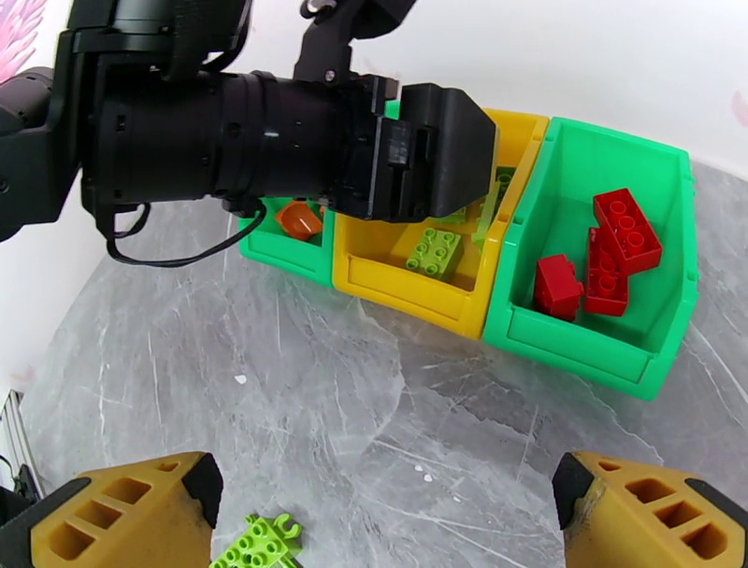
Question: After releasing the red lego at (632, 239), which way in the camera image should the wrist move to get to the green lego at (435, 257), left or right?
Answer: left

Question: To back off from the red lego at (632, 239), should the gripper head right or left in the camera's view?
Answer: left

